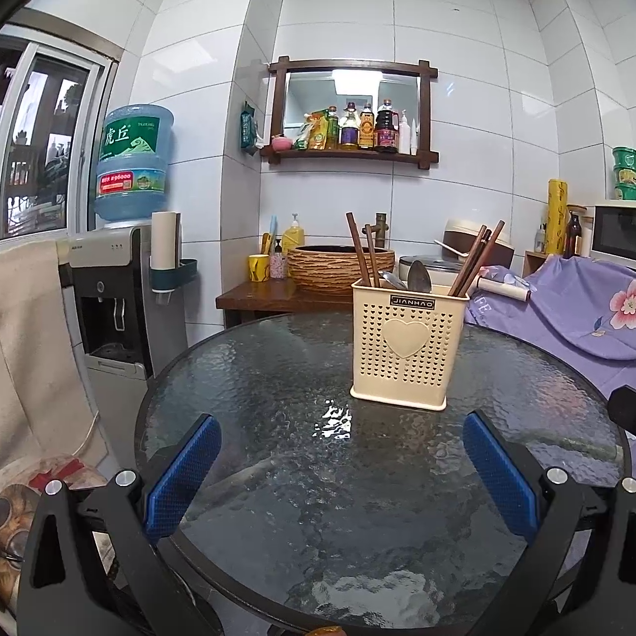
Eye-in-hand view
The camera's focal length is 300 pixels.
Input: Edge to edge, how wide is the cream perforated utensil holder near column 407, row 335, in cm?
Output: Approximately 12.9 centimeters.
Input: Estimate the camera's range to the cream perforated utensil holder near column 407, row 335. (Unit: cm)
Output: Close to 35.8 centimeters.
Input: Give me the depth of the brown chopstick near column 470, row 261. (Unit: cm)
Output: Somewhere near 37.7 centimeters.
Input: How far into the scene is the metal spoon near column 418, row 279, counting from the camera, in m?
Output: Estimated at 0.380 meters.
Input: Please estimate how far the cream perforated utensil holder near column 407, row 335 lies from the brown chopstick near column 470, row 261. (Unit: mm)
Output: Around 138 millimeters.
